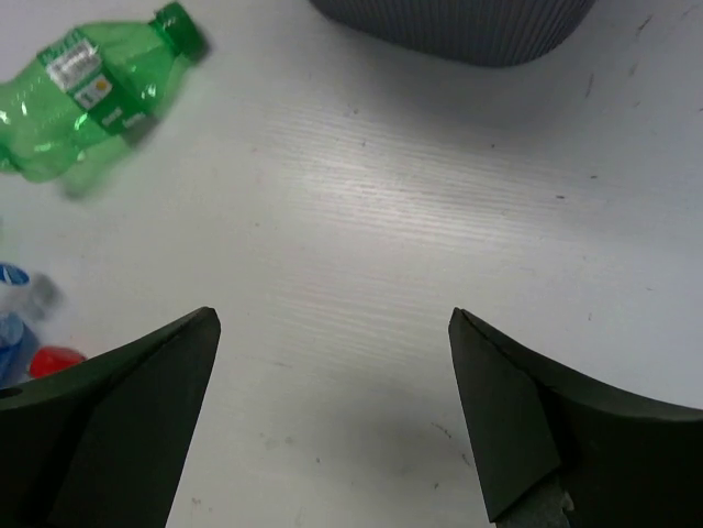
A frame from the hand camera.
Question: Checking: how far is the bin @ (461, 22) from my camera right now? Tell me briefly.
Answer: Looking through the camera, the bin @ (461, 22) is about 22.2 centimetres away.

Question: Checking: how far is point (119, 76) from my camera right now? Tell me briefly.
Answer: Looking through the camera, point (119, 76) is about 27.6 centimetres away.

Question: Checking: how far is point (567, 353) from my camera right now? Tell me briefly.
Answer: Looking through the camera, point (567, 353) is about 25.5 centimetres away.

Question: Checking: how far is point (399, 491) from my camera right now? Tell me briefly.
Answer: Looking through the camera, point (399, 491) is about 27.5 centimetres away.

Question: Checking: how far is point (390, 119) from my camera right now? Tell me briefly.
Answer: Looking through the camera, point (390, 119) is about 27.7 centimetres away.

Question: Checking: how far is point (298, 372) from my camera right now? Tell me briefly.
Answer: Looking through the camera, point (298, 372) is about 29.0 centimetres away.

